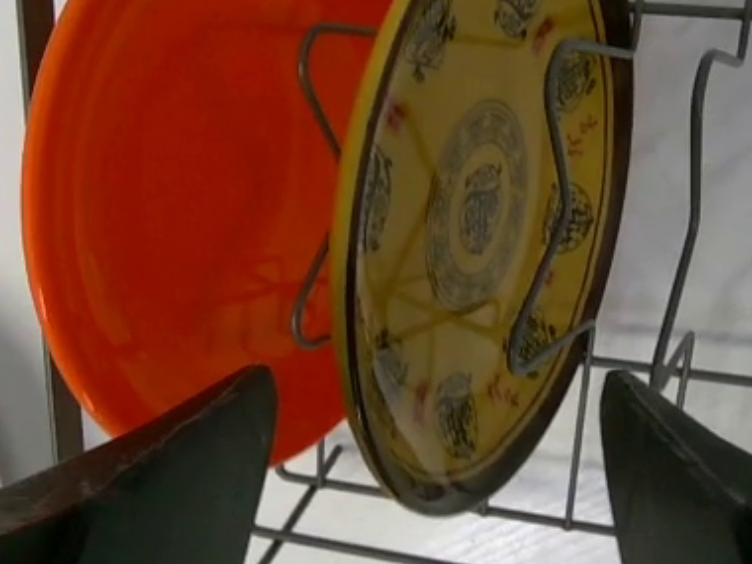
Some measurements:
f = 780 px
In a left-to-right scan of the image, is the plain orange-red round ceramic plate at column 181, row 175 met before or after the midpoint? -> before
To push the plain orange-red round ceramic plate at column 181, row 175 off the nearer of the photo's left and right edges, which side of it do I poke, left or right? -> right
